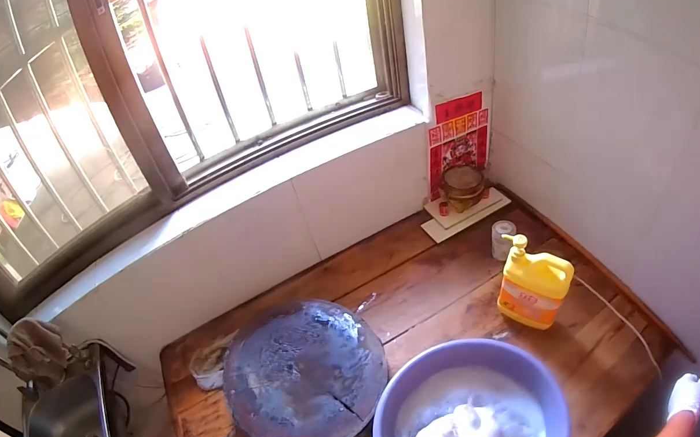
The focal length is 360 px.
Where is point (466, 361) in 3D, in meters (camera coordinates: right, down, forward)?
(0.217, 0.270, 0.607)

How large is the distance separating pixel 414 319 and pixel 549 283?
343mm

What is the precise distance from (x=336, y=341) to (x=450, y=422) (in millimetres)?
350

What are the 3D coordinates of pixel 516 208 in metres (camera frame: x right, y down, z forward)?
(0.525, -0.039, 1.049)

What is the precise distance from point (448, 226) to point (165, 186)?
31.91 inches

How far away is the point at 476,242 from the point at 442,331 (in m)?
0.315

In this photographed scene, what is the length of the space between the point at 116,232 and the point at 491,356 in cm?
94.8

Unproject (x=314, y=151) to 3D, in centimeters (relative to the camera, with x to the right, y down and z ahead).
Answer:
(-9.4, -17.3, 90.8)

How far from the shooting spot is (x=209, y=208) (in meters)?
0.838

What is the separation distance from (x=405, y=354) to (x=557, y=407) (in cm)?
38.5

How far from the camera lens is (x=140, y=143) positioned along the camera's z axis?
0.729 metres

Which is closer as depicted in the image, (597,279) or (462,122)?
(597,279)

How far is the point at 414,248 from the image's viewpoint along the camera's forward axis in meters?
1.018

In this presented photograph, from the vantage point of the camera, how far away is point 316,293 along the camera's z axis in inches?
38.27

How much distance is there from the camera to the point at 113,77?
610 millimetres

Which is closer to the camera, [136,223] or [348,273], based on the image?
[136,223]

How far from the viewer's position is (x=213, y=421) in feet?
2.429

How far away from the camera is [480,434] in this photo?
1.415 ft

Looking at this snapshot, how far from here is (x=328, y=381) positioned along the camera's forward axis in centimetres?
70.5

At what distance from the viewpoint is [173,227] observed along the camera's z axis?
814 mm
